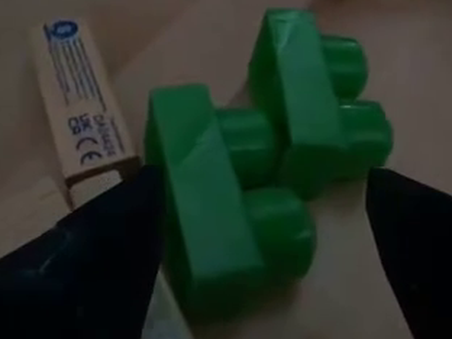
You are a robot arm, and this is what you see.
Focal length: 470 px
| the printed label aperture needed | 2.5 centimeters |
